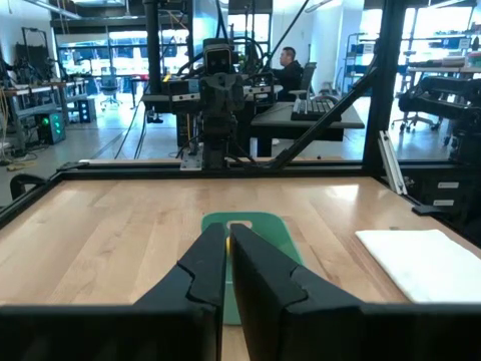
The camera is 9.5 inches above the table.
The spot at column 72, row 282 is 0.0 inches above the table.
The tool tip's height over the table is 7.3 inches.
